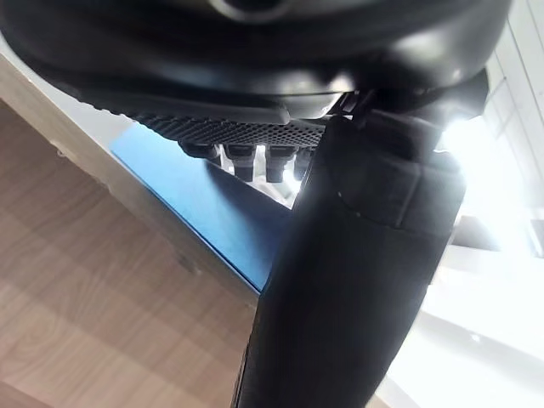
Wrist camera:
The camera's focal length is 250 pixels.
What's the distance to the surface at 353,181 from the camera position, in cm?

5.0 centimeters.

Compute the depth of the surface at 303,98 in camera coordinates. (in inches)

2.0 inches.

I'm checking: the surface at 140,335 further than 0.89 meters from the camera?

No.

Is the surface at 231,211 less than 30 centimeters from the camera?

Yes.

